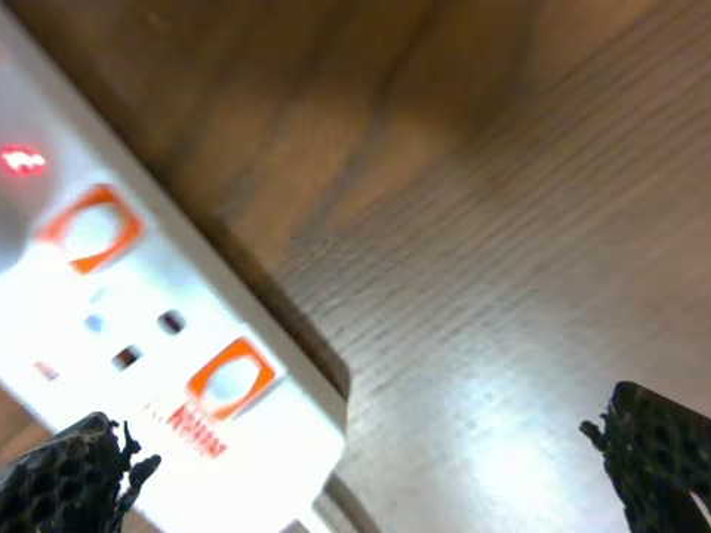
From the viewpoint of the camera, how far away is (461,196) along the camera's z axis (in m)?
0.138

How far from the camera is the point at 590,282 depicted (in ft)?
0.475

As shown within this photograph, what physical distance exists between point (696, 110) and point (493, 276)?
0.069m

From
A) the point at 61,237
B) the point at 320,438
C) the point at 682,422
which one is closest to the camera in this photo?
the point at 682,422

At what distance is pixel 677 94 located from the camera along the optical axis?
12.8cm

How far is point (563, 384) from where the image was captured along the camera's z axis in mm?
156

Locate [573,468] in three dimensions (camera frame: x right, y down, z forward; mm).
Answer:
(75, 69, 166)

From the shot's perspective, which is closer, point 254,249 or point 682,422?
point 682,422

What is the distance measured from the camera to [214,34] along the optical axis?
0.418 ft

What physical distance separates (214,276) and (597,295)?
0.114m

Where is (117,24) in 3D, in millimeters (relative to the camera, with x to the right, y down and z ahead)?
(-64, -66, 127)

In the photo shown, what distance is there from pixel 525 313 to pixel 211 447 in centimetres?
10.2

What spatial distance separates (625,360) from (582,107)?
0.261 ft

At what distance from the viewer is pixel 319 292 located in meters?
0.150

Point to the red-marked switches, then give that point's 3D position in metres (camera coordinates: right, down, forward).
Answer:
[91, 233], at (-0.069, -0.009, 0.123)

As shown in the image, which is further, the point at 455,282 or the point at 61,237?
the point at 455,282

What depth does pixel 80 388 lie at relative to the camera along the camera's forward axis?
13.5 cm

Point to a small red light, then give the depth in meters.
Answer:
(18, 160), 0.116 meters

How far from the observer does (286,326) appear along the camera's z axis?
154 mm
